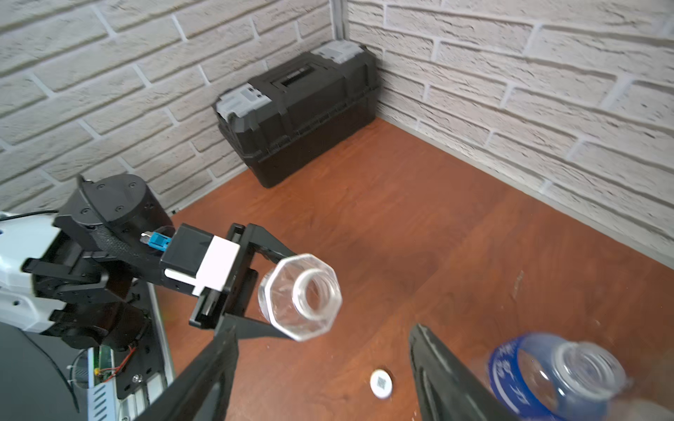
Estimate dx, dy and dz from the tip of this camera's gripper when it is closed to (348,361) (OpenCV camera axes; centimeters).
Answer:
(3.6, 17.1, 26.7)

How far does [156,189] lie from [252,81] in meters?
0.36

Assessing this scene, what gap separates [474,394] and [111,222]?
0.875ft

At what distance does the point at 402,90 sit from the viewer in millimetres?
618

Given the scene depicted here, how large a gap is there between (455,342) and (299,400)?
0.804ft

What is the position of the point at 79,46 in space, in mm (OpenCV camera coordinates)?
(-440, -268, 422)

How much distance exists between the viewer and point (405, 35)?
536mm

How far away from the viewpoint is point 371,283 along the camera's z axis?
42.7 centimetres

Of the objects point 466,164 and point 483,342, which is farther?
point 466,164

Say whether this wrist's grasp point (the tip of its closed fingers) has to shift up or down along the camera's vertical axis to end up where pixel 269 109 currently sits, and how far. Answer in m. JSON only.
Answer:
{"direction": "up", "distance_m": 0.246}

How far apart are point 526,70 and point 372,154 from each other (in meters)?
0.33

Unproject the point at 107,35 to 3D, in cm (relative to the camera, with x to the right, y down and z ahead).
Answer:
(-40.2, -29.4, 43.5)

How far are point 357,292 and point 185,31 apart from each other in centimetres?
60.9

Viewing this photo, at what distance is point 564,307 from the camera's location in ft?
1.19

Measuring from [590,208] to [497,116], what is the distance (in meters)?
0.23

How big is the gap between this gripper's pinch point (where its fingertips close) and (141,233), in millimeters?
217

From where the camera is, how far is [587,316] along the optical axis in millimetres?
352

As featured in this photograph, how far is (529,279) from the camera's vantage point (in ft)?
1.29

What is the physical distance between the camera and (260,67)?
2.074 feet

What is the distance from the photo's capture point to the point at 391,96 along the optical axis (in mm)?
654

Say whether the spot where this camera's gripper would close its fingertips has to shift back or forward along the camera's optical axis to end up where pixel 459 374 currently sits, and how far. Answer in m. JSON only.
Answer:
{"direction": "back", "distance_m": 0.028}

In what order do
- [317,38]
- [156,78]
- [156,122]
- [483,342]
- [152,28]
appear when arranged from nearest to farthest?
[483,342] < [152,28] < [156,78] < [156,122] < [317,38]

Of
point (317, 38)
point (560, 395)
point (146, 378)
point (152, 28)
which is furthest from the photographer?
point (317, 38)

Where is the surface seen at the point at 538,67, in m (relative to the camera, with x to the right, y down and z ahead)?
(0.350, -0.212, 0.386)

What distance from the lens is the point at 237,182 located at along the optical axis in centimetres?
63.9

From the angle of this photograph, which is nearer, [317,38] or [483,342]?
[483,342]
